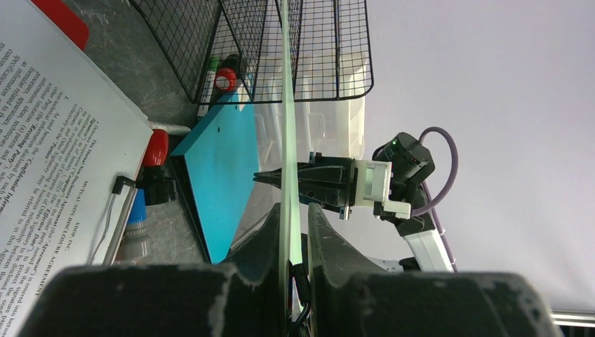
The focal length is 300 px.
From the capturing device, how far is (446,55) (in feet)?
2.76

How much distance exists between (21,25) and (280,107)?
49.2cm

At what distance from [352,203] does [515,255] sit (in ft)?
2.34

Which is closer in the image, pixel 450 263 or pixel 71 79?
pixel 71 79

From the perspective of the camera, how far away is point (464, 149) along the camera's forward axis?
0.84 meters

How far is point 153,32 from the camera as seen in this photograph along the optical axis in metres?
0.32

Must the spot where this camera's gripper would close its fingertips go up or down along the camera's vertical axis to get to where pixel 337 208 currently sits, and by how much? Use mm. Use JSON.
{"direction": "down", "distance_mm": 33}

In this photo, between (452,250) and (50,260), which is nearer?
(50,260)

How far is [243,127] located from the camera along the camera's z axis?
0.57 metres

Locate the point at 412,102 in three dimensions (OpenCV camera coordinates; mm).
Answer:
(314, -192, 865)

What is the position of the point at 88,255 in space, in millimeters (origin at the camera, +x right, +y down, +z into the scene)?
(-159, 64, 223)

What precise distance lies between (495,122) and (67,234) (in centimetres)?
94.2

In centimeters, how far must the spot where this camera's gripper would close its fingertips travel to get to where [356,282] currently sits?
11.7

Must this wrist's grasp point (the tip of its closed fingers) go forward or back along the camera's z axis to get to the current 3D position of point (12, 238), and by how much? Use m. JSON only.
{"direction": "forward", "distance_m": 0.021}

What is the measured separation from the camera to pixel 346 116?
62.8 cm

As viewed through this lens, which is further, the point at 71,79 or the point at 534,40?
the point at 534,40

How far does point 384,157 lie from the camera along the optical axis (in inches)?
16.63

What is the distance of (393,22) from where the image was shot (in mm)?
863

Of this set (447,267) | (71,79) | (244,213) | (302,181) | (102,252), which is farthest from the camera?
(244,213)

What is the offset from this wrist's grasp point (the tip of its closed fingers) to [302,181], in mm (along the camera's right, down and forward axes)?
(2, -2, 254)

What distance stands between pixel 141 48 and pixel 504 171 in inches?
35.09

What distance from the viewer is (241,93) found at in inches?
21.48

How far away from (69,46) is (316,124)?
0.49 m

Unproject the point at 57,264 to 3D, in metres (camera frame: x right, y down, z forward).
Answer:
(-0.162, 0.063, 0.199)

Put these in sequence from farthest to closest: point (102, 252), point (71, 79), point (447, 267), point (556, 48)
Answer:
point (556, 48), point (447, 267), point (102, 252), point (71, 79)

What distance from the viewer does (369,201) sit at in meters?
0.36

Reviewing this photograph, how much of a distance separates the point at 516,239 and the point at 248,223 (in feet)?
2.39
